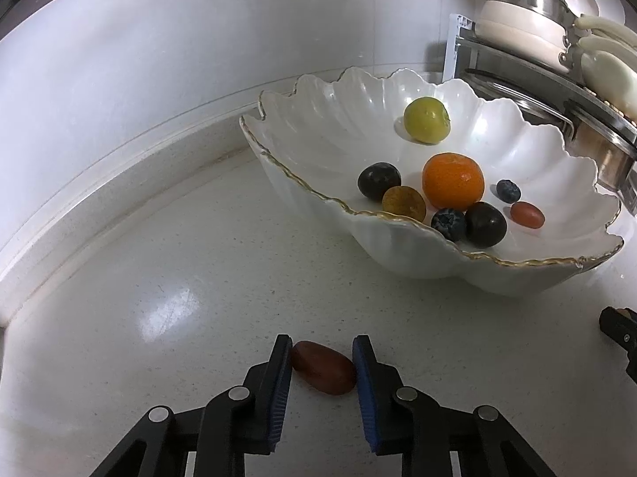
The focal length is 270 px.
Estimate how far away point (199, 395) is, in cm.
11.6
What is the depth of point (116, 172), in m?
0.184
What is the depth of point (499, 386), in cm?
10.8
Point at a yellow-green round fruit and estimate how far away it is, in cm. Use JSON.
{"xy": [427, 114], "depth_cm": 20.8}
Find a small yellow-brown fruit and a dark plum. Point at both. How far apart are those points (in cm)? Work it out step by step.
Small yellow-brown fruit: pixel (404, 201), depth ≈ 15.1 cm
Dark plum: pixel (379, 181), depth ≈ 16.6 cm
Offset across the image ≈ 2.1 cm
Depth offset = 16.6 − 15.1 = 1.5 cm
Straight-line distance = √(offset across the image² + depth offset²) = √(2.1² + 1.5²) = 2.6 cm
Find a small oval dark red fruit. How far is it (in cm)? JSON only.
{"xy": [323, 368], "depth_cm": 10.9}
